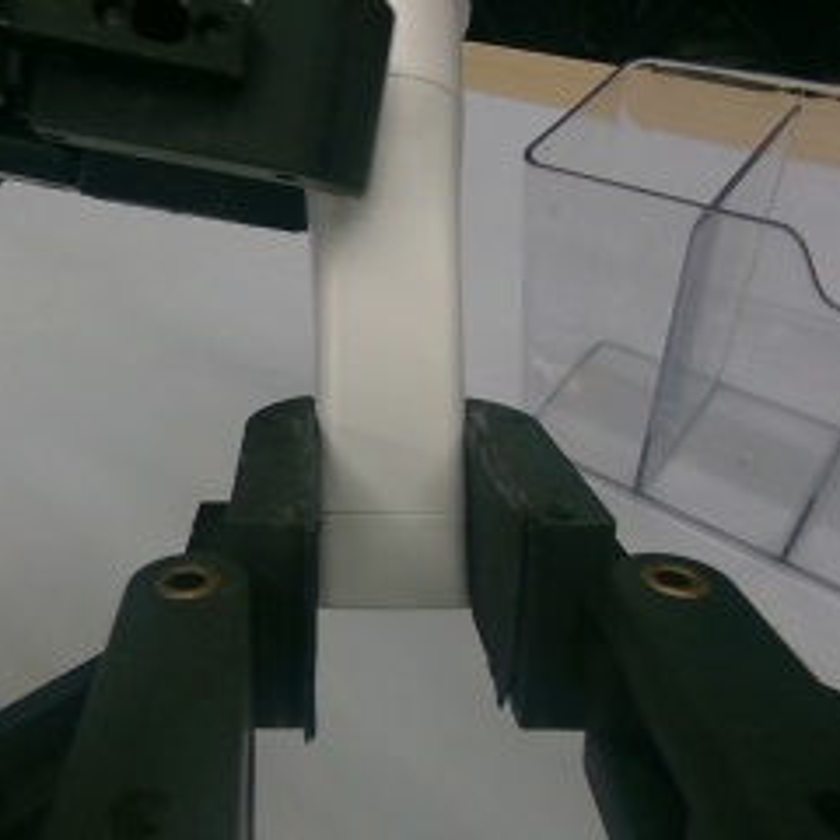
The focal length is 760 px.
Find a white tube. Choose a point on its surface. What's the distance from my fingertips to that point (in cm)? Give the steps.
Where the fingertips would meet: pixel (377, 463), depth ≈ 11.2 cm
White tube: pixel (386, 281), depth ≈ 8.6 cm
Ahead = object depth - fingertip depth = 8.6 - 11.2 = -2.6 cm
Right of the fingertips ≈ -0.1 cm
Down from the fingertips ≈ -2.2 cm
Straight-line distance = √(ahead² + right² + down²) = √((-2.6)² + (-0.1)² + (-2.2)²) = 3.4 cm
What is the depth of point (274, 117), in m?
0.084
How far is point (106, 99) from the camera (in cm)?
8.1
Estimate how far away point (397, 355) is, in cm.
8.6
